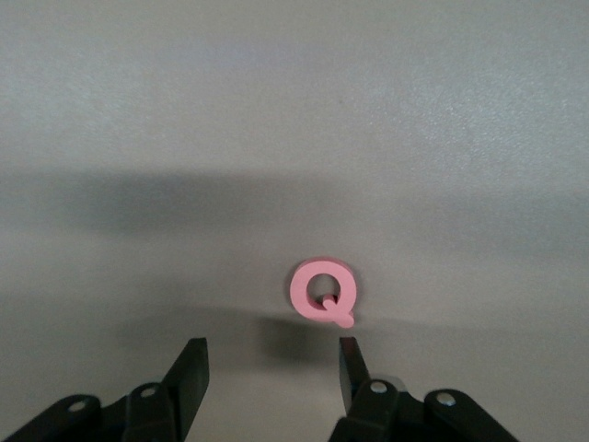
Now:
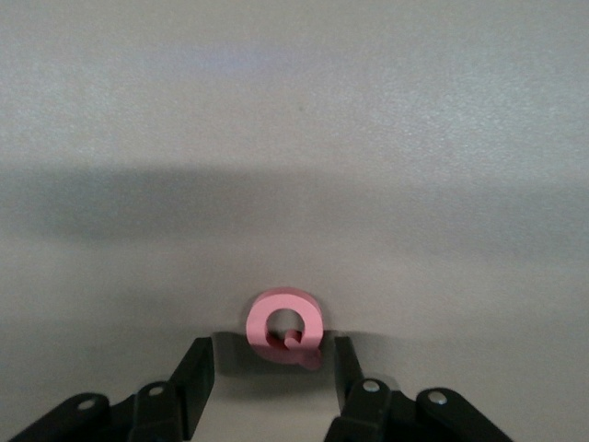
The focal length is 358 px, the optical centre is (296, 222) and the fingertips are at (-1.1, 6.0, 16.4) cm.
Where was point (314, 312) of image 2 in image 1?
[350, 281]
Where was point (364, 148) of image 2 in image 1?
[395, 136]
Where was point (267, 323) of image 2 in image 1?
[307, 286]
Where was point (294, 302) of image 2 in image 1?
[334, 269]
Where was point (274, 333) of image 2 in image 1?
[313, 296]
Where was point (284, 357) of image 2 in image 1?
[322, 316]
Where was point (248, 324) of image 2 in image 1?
[291, 286]
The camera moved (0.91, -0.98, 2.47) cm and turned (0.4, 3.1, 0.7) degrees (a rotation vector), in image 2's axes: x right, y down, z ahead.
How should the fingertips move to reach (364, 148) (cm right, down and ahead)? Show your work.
Same point in image 1: (395, 136)
Lens distortion: small
Without the rotation = (395, 136) rotated by (-0.4, -3.1, -0.7) degrees = (373, 139)
Shift in x = 373 - 364 = 9 px, too small to triangulate
Depth by eye ≈ 14.4 cm
Right of the camera = (x - centre x) · depth / focal length = (364 - 296) · 14.4 / 358 = 2.7 cm
Down from the camera = (y - centre y) · depth / focal length = (148 - 222) · 14.4 / 358 = -3.0 cm
Offset = (right, down, depth) - fingertips = (2.7, -3.0, 14.4) - (-1.1, 6.0, 16.4) = (3.8, -9.0, -2.0) cm
Between the fingers? no
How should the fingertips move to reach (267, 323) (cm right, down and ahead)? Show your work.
Same point in image 1: (307, 286)
Lens distortion: small
Without the rotation = (307, 286) rotated by (-0.4, -3.1, -0.7) degrees = (288, 289)
Shift in y = 289 - 323 = -34 px
Pixels from centre = 289 - 222 = 67 px
Depth = (focal length · move down - pixels from centre · move ahead) / shift = (358 · (-0.98) - 67 · 2.47) / (-34) = (-350.84 - 165.49) / (-34) = -516.33 / (-34) = 15.2 cm
Right of the camera = (x - centre x) · depth / focal length = (267 - 296) · 15.2 / 358 = -1.2 cm
Down from the camera = (y - centre y) · depth / focal length = (323 - 222) · 15.2 / 358 = 4.3 cm
Offset = (right, down, depth) - fingertips = (-1.2, 4.3, 15.2) - (-1.1, 6.0, 16.4) = (-0.1, -1.7, -1.2) cm
Between the fingers? maybe
